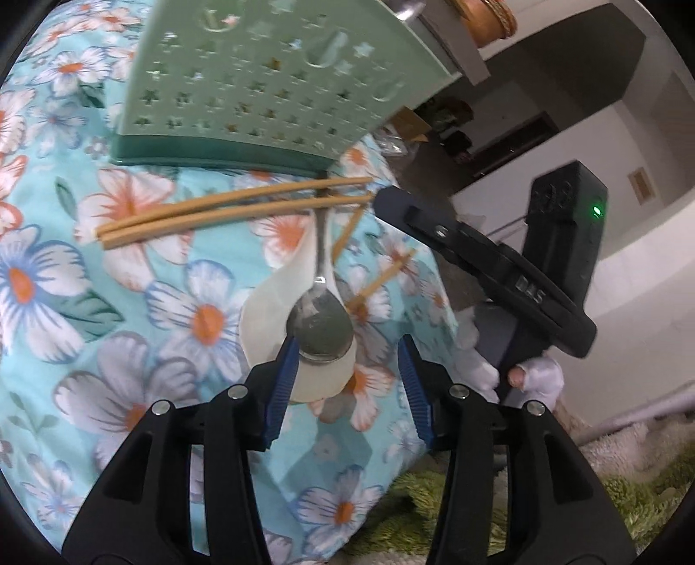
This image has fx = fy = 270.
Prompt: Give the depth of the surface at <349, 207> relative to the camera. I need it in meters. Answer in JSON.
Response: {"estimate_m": 0.229}

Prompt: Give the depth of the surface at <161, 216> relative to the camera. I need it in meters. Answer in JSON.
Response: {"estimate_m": 0.106}

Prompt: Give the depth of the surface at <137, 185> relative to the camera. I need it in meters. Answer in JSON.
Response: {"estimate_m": 0.100}

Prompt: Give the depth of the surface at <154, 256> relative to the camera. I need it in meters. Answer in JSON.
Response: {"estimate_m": 0.101}

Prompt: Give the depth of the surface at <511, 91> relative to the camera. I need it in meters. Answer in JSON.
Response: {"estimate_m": 3.200}

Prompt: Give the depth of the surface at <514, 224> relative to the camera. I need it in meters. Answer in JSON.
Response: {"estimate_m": 2.161}

